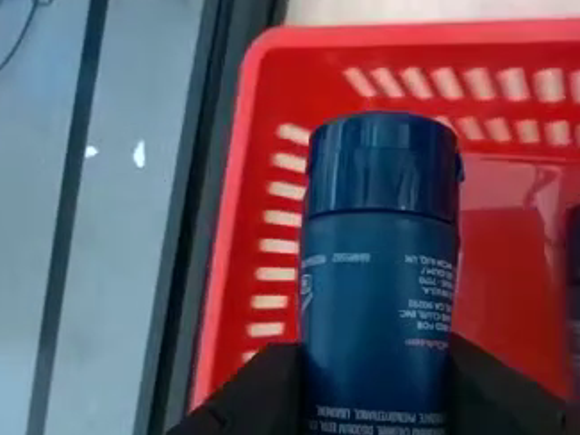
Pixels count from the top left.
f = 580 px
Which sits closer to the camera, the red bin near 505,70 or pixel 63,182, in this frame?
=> red bin near 505,70
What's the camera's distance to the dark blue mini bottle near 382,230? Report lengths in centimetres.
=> 8.8
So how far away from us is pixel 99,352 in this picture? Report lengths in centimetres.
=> 126.0
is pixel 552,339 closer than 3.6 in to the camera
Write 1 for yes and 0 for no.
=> 0
